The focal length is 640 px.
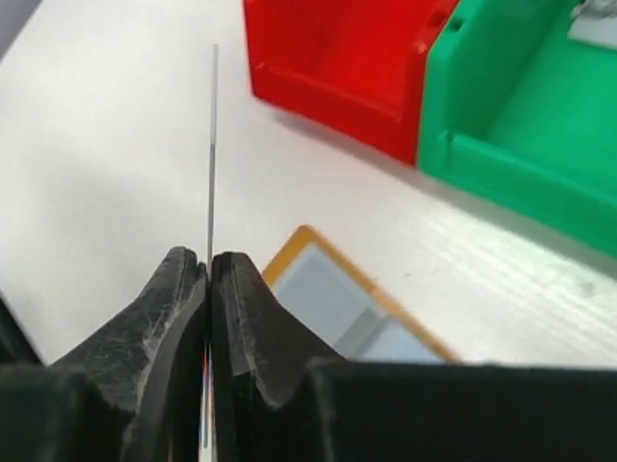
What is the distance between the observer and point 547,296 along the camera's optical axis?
312 mm

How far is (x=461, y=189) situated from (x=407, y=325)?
0.245 ft

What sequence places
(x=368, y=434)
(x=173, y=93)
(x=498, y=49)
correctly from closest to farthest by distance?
(x=368, y=434) → (x=498, y=49) → (x=173, y=93)

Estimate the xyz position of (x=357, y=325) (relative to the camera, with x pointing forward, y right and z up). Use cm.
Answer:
(34.7, 2.4, -5.0)

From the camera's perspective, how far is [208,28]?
466 mm

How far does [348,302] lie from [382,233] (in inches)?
1.65

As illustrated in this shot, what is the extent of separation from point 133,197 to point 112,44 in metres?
0.15

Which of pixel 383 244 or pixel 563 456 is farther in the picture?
pixel 383 244

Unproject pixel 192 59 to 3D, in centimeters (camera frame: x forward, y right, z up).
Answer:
(46.3, -8.7, 12.9)

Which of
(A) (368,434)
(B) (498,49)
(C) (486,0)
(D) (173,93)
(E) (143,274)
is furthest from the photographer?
(D) (173,93)

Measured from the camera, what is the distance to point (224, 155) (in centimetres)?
42.2

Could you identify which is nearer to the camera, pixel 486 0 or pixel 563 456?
pixel 563 456

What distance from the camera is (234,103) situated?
1.415ft

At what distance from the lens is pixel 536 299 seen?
31.4 cm

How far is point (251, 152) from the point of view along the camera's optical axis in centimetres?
41.2

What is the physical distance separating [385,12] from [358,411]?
38.8 cm

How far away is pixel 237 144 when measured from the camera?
0.42m

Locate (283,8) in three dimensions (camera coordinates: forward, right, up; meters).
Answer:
(0.360, -0.015, 0.129)

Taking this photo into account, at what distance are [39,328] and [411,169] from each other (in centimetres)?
29.4

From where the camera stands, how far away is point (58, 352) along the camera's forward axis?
1.440 feet

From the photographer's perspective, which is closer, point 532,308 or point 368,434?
point 368,434

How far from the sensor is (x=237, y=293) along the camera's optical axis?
0.11m

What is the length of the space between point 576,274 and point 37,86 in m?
0.46
